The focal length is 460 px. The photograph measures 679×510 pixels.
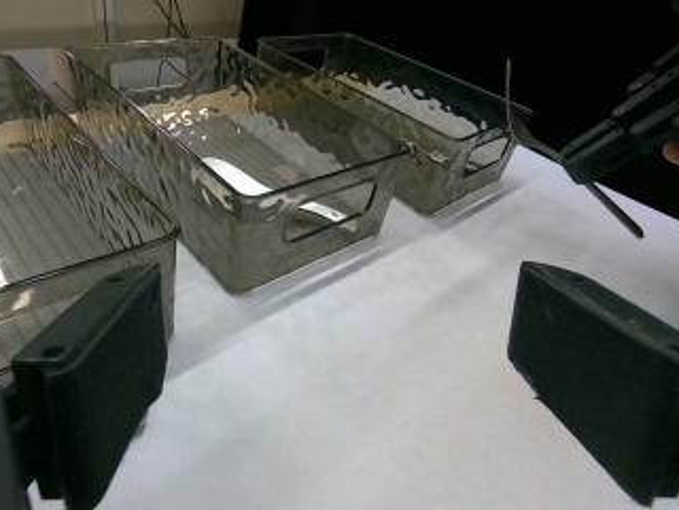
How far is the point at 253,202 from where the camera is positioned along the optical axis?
0.25 meters

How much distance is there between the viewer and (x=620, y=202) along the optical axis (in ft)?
1.78

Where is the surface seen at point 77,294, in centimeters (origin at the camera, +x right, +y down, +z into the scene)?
(-11.3, 1.7, 18.9)

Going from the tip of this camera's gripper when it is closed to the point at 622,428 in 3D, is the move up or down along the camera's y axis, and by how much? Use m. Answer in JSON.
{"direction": "down", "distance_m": 0.020}

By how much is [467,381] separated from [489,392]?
0.043ft

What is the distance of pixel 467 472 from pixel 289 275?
161mm

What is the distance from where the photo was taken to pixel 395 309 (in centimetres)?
32.0

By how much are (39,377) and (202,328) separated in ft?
0.70

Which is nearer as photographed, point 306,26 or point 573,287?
point 573,287

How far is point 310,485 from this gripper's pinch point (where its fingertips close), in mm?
141

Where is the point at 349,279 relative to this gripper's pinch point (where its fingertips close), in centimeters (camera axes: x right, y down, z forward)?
(0.5, 1.1, 21.9)

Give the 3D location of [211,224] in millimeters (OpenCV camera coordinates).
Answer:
(-80, -19, 280)

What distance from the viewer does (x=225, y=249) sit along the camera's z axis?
10.94 inches

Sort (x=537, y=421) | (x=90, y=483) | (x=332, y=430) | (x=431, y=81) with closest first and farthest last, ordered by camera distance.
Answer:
(x=90, y=483)
(x=332, y=430)
(x=537, y=421)
(x=431, y=81)

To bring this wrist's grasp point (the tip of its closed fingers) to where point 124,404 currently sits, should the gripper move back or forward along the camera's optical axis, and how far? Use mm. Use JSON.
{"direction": "back", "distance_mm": 37}

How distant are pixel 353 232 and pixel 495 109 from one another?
0.25 metres

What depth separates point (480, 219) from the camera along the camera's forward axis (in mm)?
443

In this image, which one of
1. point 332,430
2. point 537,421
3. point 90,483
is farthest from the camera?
point 537,421

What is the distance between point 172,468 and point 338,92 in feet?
1.16

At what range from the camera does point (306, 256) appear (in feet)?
1.06

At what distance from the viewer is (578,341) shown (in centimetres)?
8.1

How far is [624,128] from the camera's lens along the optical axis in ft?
1.05

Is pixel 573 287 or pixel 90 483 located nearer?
pixel 90 483

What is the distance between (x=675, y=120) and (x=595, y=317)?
27.9cm

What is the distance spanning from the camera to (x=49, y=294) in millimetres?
178

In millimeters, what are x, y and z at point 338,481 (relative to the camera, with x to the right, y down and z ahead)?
(-1, 106, 216)

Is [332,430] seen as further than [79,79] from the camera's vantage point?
No
